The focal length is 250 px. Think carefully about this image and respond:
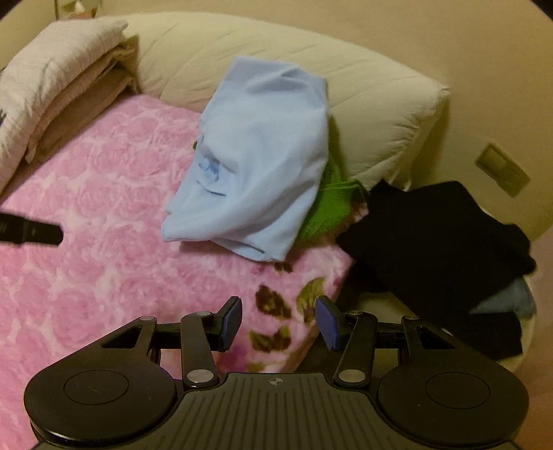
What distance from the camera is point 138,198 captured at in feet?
1.58

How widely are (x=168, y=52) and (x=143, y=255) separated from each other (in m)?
0.59

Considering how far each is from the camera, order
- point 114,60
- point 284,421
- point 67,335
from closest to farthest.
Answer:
1. point 284,421
2. point 67,335
3. point 114,60

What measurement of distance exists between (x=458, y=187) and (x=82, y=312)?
2.828 feet

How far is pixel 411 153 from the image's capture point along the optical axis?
0.52 m

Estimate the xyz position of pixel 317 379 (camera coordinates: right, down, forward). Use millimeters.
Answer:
(12, 35, 58)

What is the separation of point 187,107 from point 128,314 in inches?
22.51

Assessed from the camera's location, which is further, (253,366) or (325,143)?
(325,143)

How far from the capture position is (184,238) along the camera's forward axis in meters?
0.38

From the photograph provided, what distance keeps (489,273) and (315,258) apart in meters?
0.32

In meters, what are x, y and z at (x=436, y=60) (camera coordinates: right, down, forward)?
(0.381, -0.416, 0.388)

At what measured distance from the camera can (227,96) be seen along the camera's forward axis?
0.49 m

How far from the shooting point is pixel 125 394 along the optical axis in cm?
4.6

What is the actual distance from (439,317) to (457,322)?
3.9cm

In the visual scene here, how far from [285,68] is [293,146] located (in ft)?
0.65

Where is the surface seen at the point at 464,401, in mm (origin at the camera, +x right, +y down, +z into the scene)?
(45, 38, 39)

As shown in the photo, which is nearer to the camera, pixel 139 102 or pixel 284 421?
pixel 284 421

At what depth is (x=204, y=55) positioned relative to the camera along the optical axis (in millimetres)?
513

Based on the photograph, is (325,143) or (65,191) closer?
(325,143)

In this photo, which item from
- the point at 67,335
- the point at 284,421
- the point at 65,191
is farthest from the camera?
the point at 65,191

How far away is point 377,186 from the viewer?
0.54 meters

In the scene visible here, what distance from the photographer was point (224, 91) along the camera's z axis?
49.7 centimetres

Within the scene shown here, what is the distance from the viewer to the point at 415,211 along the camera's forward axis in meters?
0.46
